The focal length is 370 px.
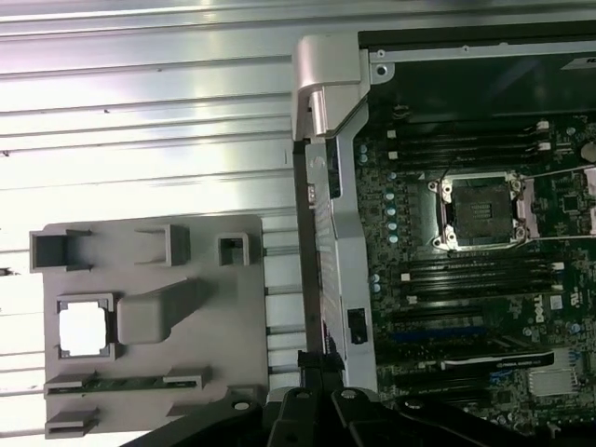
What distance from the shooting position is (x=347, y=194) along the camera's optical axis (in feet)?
0.73

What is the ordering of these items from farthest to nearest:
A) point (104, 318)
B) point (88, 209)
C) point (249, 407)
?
1. point (88, 209)
2. point (104, 318)
3. point (249, 407)

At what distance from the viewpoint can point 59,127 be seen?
1.226 feet

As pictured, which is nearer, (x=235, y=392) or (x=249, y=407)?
(x=249, y=407)

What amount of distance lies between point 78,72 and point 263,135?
202 mm

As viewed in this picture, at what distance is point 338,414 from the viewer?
0.11 meters

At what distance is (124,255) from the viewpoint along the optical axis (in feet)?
1.19

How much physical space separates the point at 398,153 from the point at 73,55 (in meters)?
0.35

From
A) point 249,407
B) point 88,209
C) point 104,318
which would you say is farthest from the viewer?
point 88,209

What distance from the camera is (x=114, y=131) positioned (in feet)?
1.23

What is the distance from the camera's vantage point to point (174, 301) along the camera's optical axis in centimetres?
27.1

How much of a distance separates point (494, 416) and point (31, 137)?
0.54 m

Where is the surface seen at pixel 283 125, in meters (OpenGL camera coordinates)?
(-0.015, 0.106, -0.379)

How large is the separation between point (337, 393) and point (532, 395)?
34.0cm

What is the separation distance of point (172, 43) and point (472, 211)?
350mm

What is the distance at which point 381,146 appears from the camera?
36.0 cm

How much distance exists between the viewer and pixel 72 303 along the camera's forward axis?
0.35m

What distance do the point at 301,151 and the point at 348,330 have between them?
196 mm

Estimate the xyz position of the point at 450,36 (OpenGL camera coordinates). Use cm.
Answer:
(8.9, 11.1, -21.2)

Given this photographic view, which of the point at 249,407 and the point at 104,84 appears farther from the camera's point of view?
the point at 104,84

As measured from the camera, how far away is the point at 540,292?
1.166ft

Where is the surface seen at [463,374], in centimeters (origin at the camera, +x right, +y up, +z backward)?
(15.9, -14.1, -35.1)

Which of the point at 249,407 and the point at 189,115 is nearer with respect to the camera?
the point at 249,407
